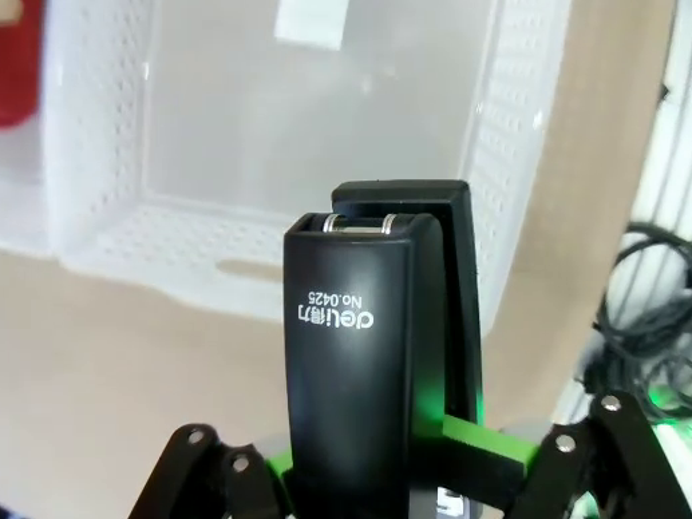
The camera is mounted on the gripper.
i need the depth for the point at 275,367
Roughly is fine. Answer: 322 millimeters
the depth at the point at 297,305? Roughly is fine. Answer: 91 millimeters
What's the 3D distance the point at 249,300 to the point at 601,365? Roughly is fine. Answer: 392 millimeters
How far is the point at 249,300 from where the picture was taken? Roughly is fine. Answer: 219 millimeters
Would you say the point at 601,365 or the point at 621,208 is farther from the camera? Answer: the point at 601,365
